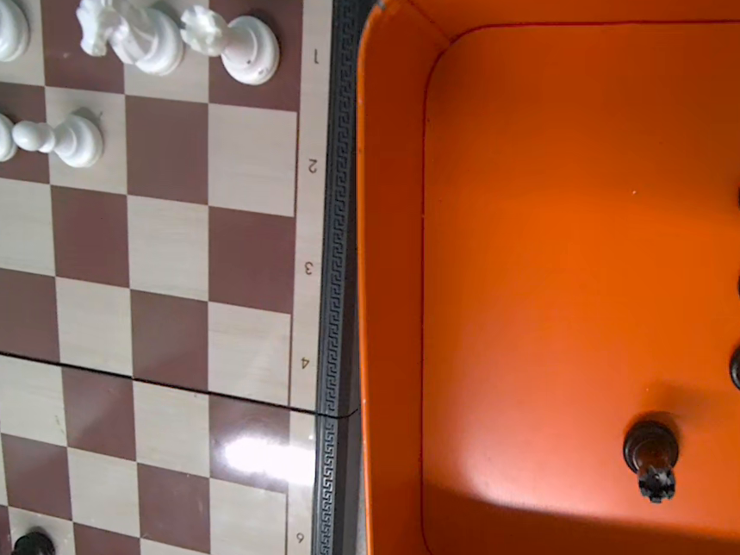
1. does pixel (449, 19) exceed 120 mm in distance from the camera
Yep
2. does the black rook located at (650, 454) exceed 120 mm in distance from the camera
Yep
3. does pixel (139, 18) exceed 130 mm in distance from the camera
Yep
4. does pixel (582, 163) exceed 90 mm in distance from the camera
Yep
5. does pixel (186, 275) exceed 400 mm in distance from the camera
Nope
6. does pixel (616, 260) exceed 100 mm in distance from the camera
Yep
